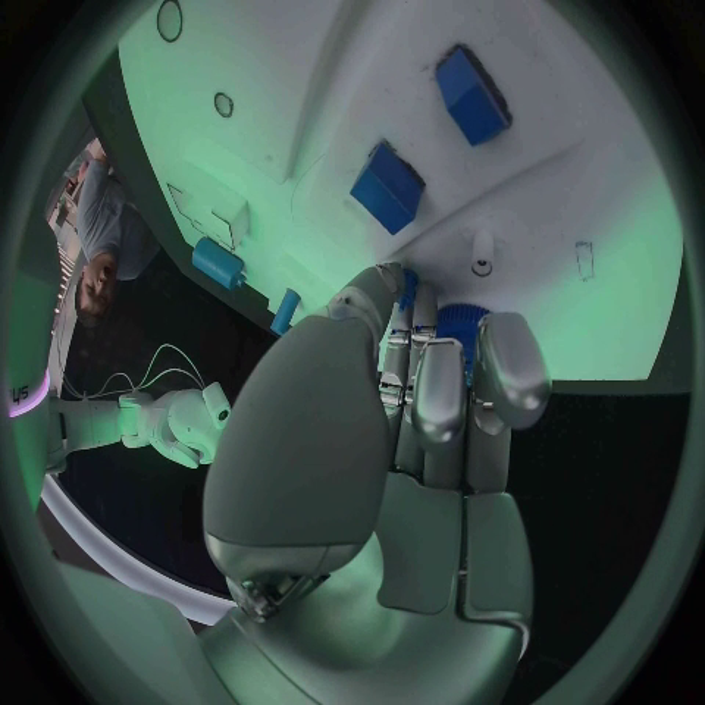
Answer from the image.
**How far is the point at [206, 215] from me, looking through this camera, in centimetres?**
12 cm

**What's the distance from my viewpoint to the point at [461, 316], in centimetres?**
11 cm

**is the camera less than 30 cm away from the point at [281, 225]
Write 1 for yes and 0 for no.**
1

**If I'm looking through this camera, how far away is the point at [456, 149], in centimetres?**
5 cm

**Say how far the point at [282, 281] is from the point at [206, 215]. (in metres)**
0.09 m

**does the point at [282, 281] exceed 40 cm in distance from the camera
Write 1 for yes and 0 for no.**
0

